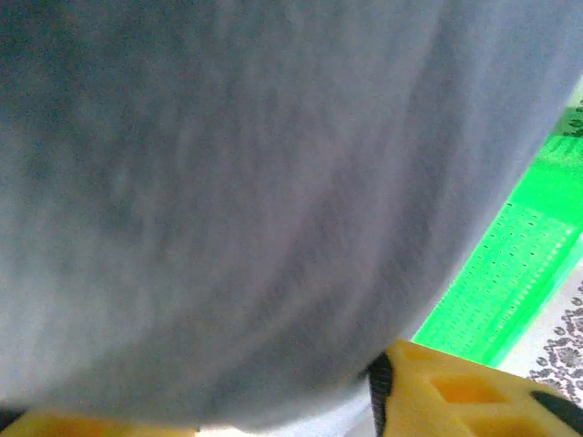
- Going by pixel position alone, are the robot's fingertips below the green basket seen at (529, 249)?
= yes
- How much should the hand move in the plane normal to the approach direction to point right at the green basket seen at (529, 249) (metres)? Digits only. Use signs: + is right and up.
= (0.226, -0.097)
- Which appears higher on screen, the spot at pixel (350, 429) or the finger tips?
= the finger tips
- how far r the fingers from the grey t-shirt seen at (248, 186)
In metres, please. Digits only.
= 0.052
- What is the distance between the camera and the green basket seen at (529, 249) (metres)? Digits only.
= 0.331
